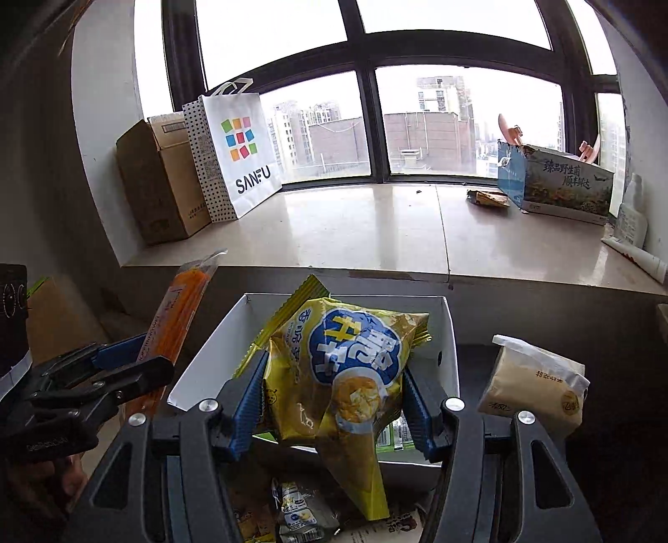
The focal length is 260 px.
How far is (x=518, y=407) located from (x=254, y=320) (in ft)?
1.272

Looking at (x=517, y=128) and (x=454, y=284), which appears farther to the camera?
(x=517, y=128)

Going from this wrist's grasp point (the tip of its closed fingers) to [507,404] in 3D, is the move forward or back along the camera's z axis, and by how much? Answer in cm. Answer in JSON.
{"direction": "forward", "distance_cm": 8.1}

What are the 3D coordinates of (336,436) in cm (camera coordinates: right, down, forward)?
(0.3, 5.5, 8.5)

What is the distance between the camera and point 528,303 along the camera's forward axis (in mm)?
287

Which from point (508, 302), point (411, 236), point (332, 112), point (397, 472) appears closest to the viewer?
point (397, 472)

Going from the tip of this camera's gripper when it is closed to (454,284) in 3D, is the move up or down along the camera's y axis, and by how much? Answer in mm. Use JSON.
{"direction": "up", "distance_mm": 42}

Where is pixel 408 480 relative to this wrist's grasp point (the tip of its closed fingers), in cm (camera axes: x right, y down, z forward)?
(6.9, 13.3, 4.5)

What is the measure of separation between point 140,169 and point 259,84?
1.687ft

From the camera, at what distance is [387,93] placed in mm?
629

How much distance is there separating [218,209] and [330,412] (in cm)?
76.5

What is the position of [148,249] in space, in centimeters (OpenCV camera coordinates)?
(-60.9, -13.2, 69.8)

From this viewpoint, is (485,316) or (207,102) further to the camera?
(207,102)

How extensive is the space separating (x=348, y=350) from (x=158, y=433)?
77 mm

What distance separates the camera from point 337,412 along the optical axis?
8.6 centimetres

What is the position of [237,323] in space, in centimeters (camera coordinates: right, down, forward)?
(-13.4, 5.1, 35.8)

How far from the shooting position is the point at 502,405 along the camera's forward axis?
0.707 ft

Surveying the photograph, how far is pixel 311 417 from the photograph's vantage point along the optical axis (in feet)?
0.325

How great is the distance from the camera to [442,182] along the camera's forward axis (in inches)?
28.15

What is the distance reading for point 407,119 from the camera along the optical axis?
66.6cm

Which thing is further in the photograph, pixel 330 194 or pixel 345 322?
pixel 330 194

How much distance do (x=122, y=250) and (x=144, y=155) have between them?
32.6 cm

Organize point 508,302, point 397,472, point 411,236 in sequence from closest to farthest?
1. point 397,472
2. point 508,302
3. point 411,236

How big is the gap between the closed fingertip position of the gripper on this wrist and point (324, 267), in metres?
0.266

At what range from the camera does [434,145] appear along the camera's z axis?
0.688 metres

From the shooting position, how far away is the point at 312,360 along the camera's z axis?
0.101 meters

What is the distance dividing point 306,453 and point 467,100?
93.0 centimetres
